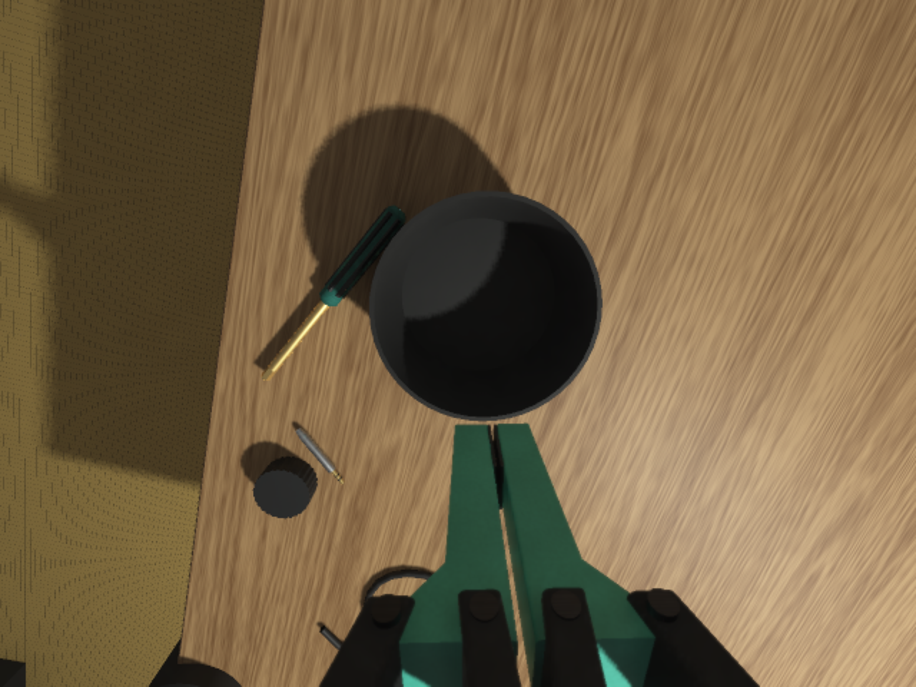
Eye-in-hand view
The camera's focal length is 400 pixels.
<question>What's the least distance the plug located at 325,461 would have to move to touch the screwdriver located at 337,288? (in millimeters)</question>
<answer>42 mm</answer>
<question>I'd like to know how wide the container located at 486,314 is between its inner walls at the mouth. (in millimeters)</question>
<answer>122 mm</answer>
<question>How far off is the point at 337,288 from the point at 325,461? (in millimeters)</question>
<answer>134 mm</answer>
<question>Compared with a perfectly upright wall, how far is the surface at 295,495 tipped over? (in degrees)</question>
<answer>90°</answer>
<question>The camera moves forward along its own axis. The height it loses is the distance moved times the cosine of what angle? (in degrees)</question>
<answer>15°</answer>
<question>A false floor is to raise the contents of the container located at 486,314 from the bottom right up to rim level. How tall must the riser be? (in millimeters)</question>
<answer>60 mm</answer>
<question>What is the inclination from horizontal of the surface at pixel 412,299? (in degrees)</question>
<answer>0°</answer>
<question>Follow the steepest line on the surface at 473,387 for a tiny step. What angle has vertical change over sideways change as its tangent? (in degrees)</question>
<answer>80°</answer>
